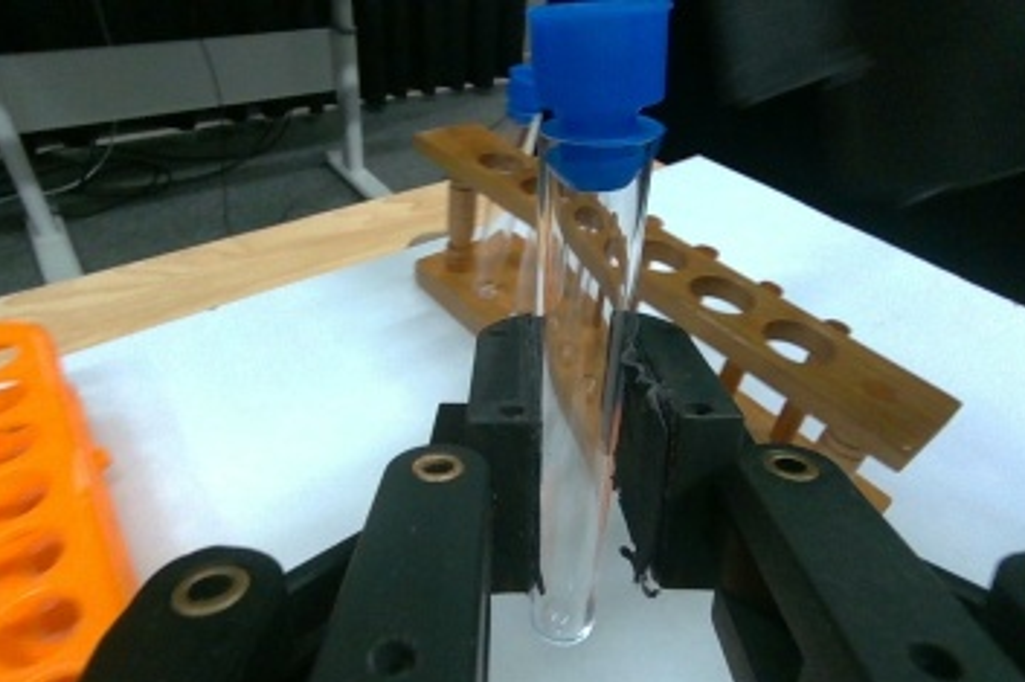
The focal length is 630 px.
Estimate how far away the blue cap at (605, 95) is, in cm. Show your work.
Actual size: about 1.2 cm
Opposite edges: (541, 95), (663, 95)
Size in pixels = 663 - 541 = 122 px
Distance = focal length * actual size / size in pixels = 630 * 1.2 / 122 = 6.2 cm
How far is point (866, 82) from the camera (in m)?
0.07
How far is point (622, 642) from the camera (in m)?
0.21
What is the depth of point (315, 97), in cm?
209.0
